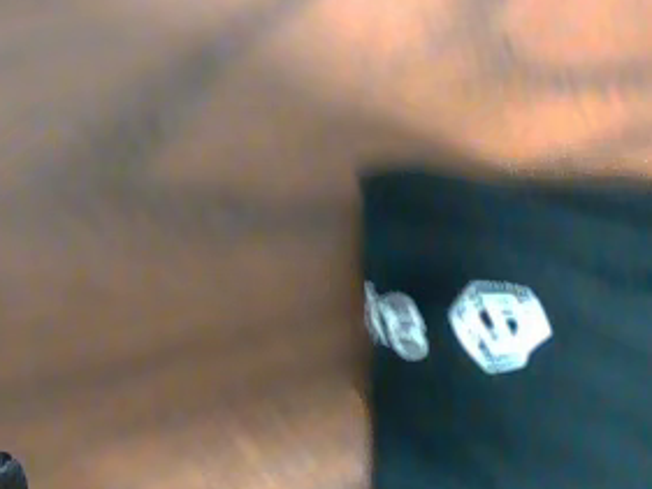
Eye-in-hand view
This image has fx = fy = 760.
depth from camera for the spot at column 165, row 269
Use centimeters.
It's roughly 16.3 centimeters from the lens.

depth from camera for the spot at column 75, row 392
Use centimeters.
It's roughly 15.7 centimeters from the lens.

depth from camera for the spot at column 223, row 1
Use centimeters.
It's roughly 17.6 centimeters from the lens.

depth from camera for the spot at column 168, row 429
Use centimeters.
It's roughly 15.7 centimeters from the lens.

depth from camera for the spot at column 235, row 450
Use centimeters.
It's roughly 15.7 centimeters from the lens.

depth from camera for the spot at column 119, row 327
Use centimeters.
It's roughly 16.0 centimeters from the lens.

